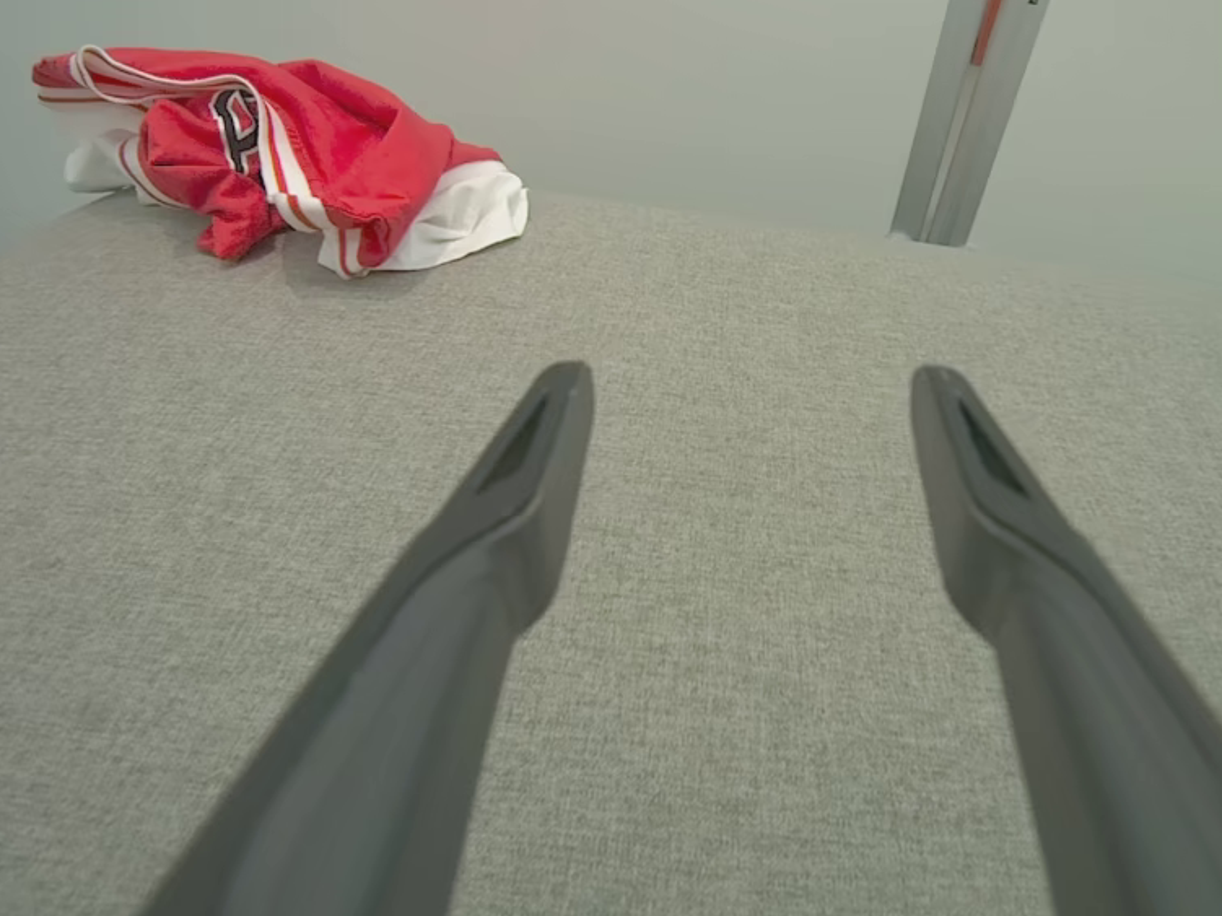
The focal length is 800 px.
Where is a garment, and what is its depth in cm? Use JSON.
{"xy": [253, 142], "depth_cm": 35.1}
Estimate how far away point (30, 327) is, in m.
0.297
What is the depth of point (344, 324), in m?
0.313
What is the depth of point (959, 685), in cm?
21.2
